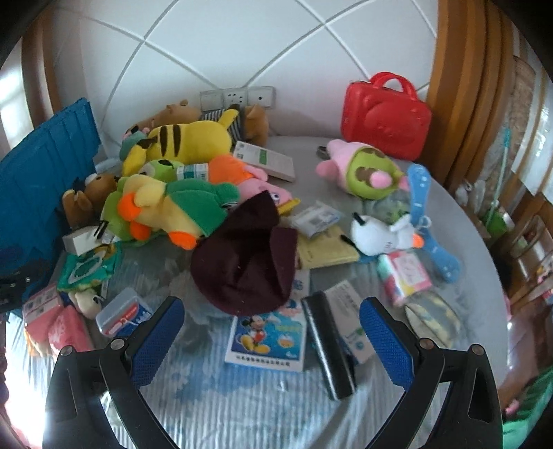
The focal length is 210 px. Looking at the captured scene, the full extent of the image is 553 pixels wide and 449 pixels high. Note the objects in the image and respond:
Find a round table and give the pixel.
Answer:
[460,221]

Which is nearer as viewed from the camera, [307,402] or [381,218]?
[307,402]

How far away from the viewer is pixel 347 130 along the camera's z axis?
605 mm

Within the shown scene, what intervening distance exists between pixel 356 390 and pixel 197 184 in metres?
0.36

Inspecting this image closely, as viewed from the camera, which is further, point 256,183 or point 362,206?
point 362,206

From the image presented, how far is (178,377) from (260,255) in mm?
216

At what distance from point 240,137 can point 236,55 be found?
0.30 meters

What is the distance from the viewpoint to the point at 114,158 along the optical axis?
0.65 meters

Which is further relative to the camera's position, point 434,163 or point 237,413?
point 434,163

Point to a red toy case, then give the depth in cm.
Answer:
(384,117), 51.0 cm

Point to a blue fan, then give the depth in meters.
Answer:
(420,193), 0.350 meters

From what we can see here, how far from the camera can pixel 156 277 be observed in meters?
0.33

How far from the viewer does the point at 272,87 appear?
58.6 cm

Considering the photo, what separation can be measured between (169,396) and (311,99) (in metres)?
0.85

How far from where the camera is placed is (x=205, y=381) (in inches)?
8.82

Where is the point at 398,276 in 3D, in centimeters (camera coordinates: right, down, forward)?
(19.5, 6.3, 28.4)

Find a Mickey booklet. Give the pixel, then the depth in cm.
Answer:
(266, 338), 25.3 cm

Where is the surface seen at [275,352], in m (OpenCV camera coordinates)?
(0.004, 0.147, 0.240)

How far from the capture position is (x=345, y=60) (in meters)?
0.50

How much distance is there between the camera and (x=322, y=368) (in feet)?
0.73

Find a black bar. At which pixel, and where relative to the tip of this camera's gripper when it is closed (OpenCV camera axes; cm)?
(328,349), offset (6.8, 10.2, 9.9)

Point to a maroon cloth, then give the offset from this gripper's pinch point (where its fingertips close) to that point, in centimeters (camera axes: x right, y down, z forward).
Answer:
(249, 256), offset (-3.4, -0.7, 17.6)

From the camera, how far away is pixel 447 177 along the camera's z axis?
0.72 m
